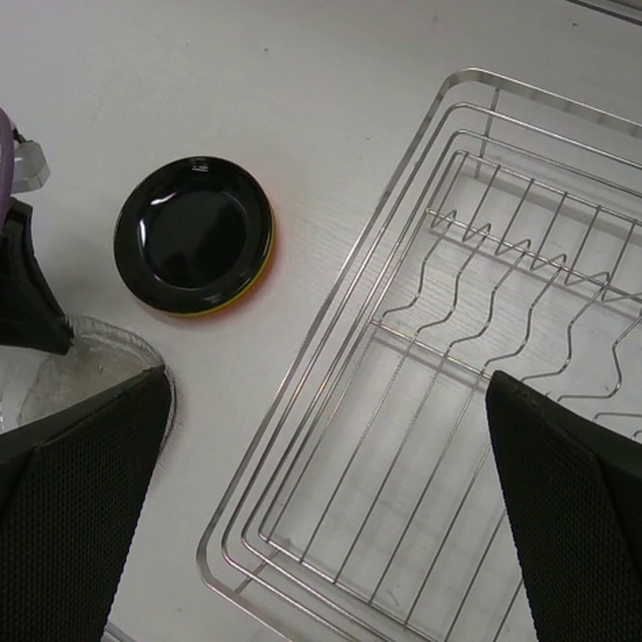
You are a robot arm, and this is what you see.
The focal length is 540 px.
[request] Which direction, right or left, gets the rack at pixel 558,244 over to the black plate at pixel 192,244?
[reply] left
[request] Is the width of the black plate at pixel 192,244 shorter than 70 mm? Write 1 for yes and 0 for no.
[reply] 0
